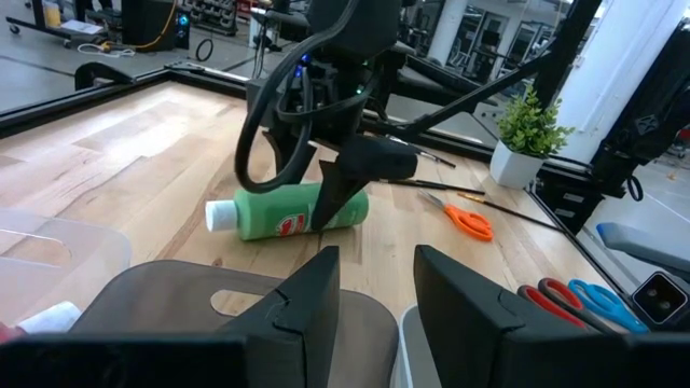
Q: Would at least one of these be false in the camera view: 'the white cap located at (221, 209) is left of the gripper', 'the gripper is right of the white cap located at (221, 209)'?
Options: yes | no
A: no
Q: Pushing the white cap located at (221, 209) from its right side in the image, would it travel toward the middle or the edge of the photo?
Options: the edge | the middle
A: the edge
